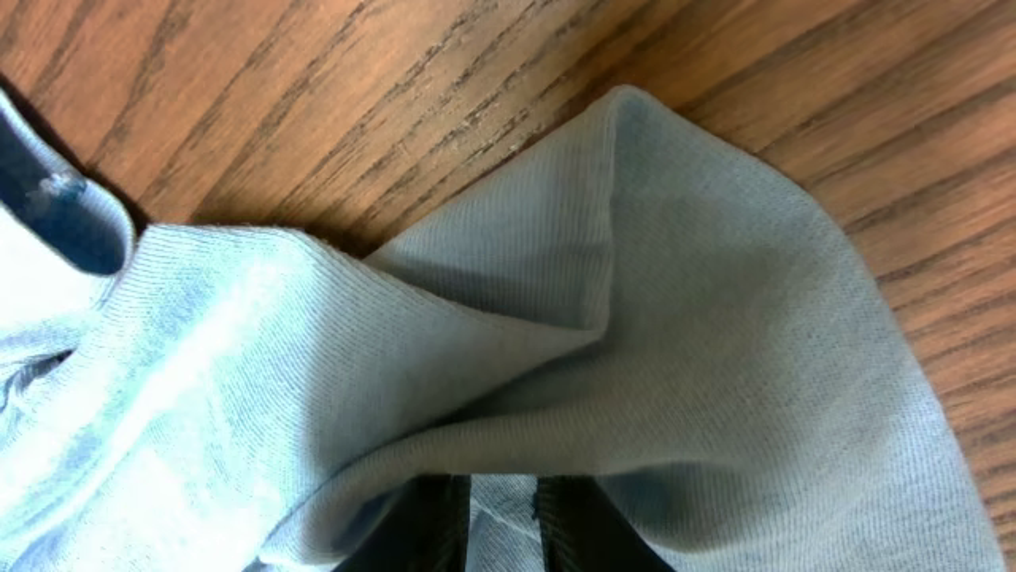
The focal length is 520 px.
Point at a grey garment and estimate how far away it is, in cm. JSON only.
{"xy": [619, 324], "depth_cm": 7.7}
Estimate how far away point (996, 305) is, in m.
0.072
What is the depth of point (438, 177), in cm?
7.8
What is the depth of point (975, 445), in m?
0.081
